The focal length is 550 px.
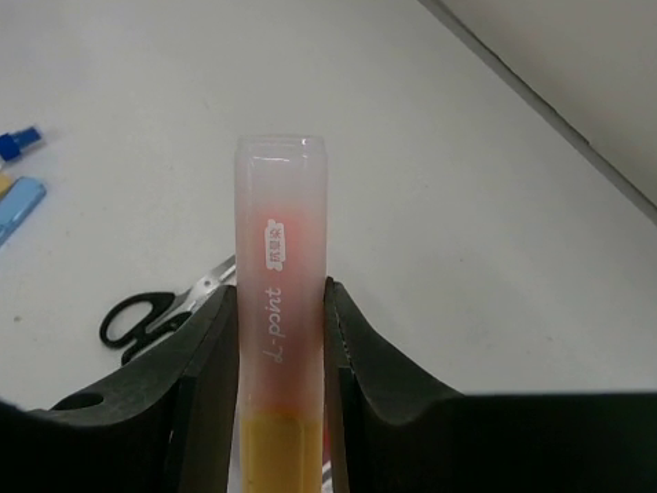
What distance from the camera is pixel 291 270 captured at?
13.8 centimetres

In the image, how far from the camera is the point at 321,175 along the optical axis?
0.136m

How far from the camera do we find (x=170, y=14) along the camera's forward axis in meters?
0.582

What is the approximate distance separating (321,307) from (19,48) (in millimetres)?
567

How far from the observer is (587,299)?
426 millimetres

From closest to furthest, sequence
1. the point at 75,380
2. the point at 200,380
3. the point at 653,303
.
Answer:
the point at 200,380 < the point at 75,380 < the point at 653,303

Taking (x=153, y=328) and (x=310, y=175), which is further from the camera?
(x=153, y=328)

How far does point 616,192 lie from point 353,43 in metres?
0.291

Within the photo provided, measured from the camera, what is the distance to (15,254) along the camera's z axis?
0.430m

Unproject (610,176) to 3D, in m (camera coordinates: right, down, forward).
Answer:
(0.249, -0.062, 0.489)

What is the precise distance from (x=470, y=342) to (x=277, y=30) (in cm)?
37.8

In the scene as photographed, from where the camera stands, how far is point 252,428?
0.485 feet

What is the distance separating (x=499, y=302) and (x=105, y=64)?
443 millimetres

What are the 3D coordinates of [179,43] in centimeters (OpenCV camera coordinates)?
(-15.7, -21.4, 55.9)

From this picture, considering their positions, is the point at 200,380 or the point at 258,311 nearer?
the point at 200,380

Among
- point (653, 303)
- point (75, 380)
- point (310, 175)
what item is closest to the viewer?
point (310, 175)

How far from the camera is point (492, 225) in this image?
45.8cm

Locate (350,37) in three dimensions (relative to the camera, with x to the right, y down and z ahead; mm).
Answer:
(23, -221, 569)

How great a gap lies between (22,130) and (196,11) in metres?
0.226

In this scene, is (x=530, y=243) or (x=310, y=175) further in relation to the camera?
(x=530, y=243)

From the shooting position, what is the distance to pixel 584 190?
0.477 meters

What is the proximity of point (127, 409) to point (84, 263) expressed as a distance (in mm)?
398

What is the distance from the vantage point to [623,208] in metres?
0.469
